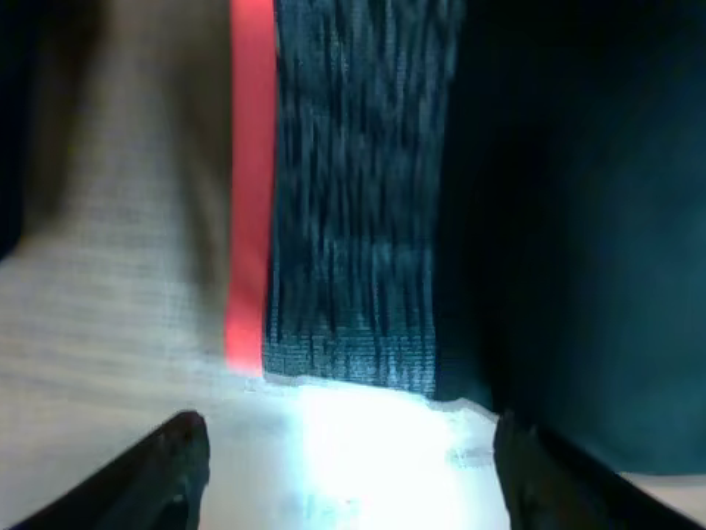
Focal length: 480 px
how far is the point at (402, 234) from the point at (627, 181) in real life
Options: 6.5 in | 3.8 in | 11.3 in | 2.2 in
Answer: 2.2 in
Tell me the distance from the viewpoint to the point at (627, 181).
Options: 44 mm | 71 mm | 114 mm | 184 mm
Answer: 114 mm
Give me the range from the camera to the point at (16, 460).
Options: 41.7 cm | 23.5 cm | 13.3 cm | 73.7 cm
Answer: 13.3 cm
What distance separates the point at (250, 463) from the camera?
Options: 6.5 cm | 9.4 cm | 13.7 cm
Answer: 13.7 cm
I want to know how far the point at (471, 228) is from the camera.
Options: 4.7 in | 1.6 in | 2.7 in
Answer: 4.7 in
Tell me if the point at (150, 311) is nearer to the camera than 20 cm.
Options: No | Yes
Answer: Yes
